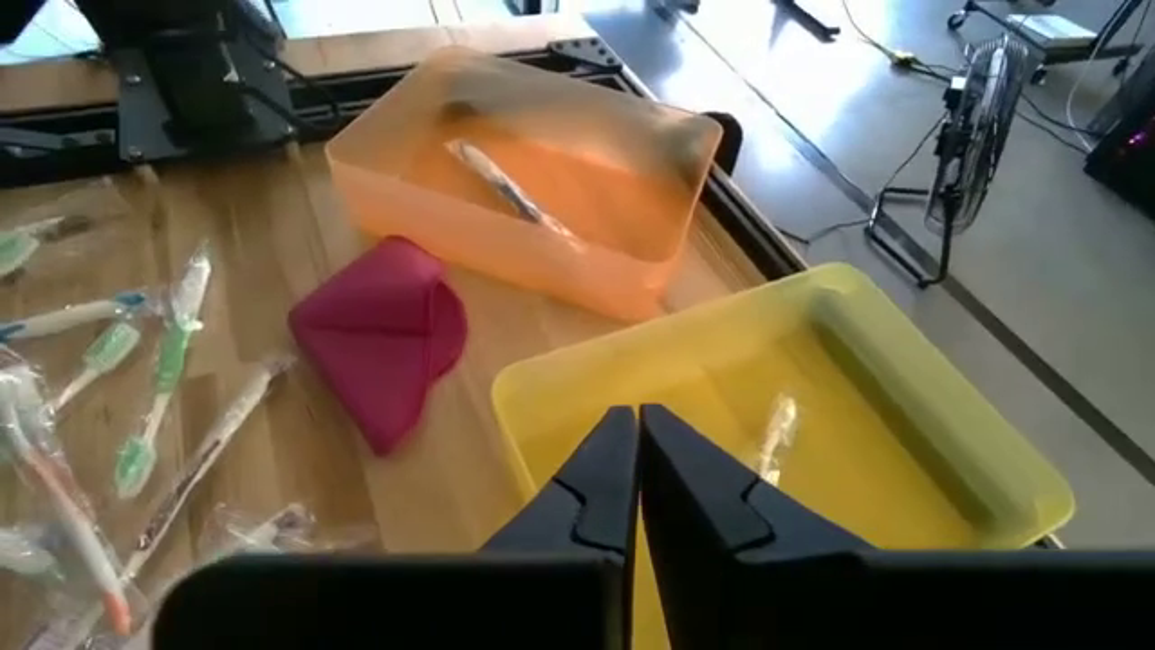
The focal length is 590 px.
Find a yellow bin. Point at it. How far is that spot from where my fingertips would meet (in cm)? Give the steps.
Where the fingertips would meet: at (646, 423), depth ~ 10.9 cm
Yellow bin: at (813, 398), depth ~ 38.5 cm
Forward = object depth - fingertip depth = 38.5 - 10.9 = 27.6 cm
Right of the fingertips ~ 13.7 cm
Down from the fingertips ~ 3.0 cm
Distance = sqrt(forward**2 + right**2 + down**2) = sqrt(27.6**2 + 13.7**2 + 3.0**2) = 31.0 cm
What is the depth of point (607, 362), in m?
0.33
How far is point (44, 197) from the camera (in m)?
0.42
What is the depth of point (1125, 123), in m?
2.19
